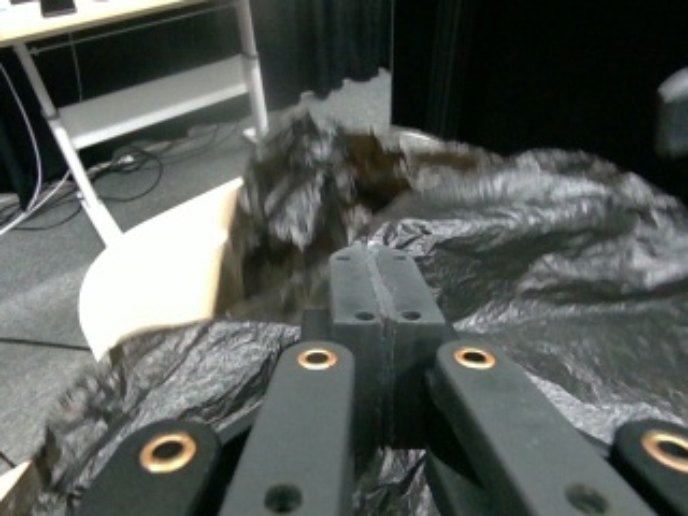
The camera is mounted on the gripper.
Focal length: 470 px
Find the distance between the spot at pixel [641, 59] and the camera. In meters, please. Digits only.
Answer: 1.01
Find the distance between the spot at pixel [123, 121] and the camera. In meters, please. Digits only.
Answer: 1.63
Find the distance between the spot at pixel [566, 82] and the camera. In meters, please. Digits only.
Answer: 1.17
